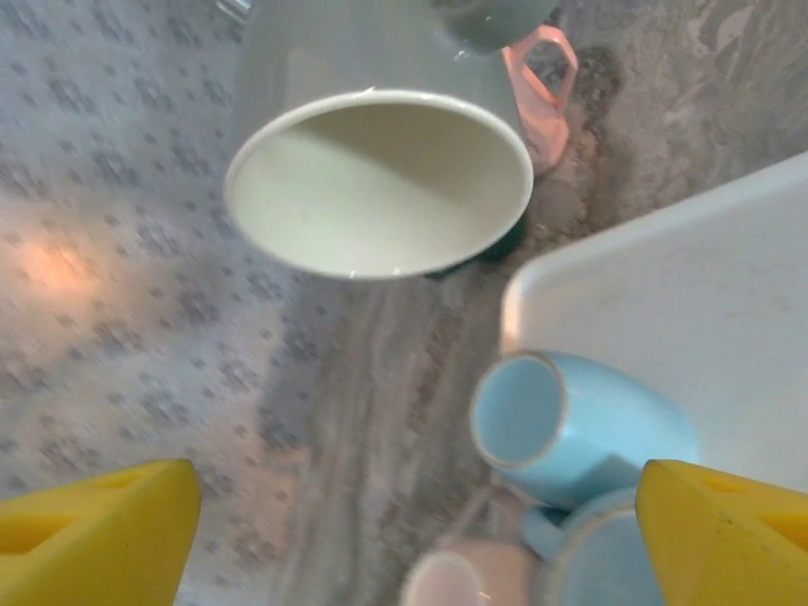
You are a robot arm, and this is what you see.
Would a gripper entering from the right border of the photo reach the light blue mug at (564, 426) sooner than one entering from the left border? yes
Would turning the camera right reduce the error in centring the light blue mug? yes
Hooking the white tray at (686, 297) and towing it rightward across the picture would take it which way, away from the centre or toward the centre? away from the centre
